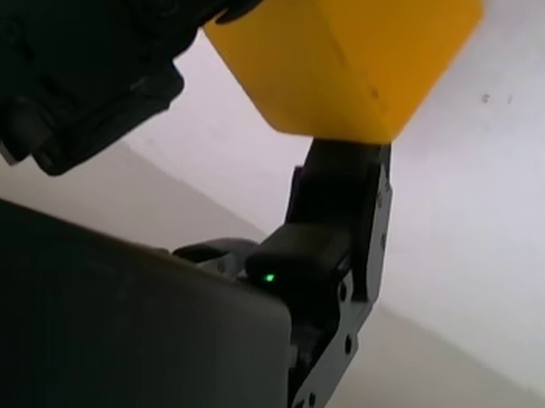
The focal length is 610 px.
direct distance the spot at pixel (538, 186)–the spot at pixel (24, 5) (inches): 10.1
the spot at pixel (513, 67) to the spot at pixel (3, 27) depth separation (inches): 5.4
sensor-to-spot at pixel (528, 216) distance (inches): 12.4
farther from viewpoint the spot at pixel (461, 286) vs the spot at pixel (30, 33): spot at pixel (461, 286)
distance from camera to the spot at pixel (24, 5) (inches): 3.0
estimated depth of the spot at pixel (538, 186) (inches): 11.1
the spot at pixel (30, 33) distance from the spot at pixel (513, 67) (inches): 7.0
